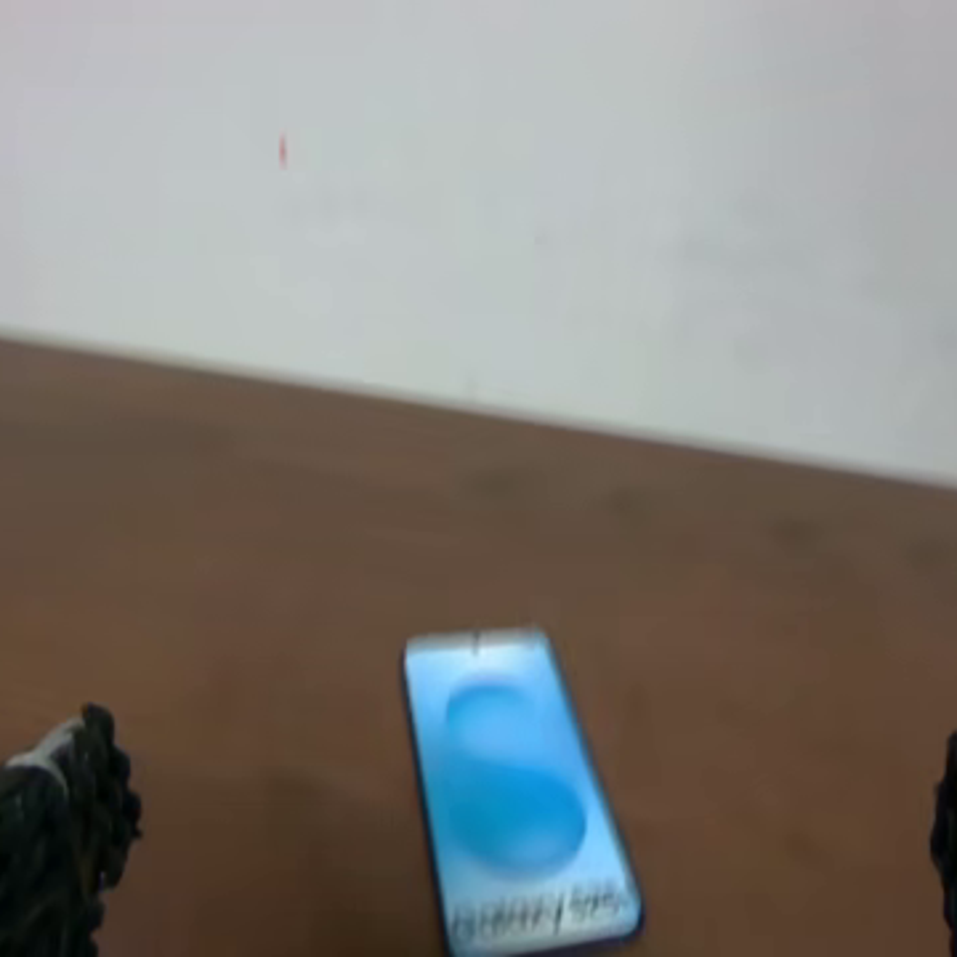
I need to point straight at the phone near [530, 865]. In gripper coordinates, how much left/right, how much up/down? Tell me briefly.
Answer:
Move the gripper 0.4 centimeters left and 20.7 centimeters down.
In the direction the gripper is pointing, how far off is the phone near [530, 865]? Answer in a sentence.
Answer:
The forward distance from the fingertips along the gripper's pointing direction to the phone near [530, 865] is 16.1 centimeters.
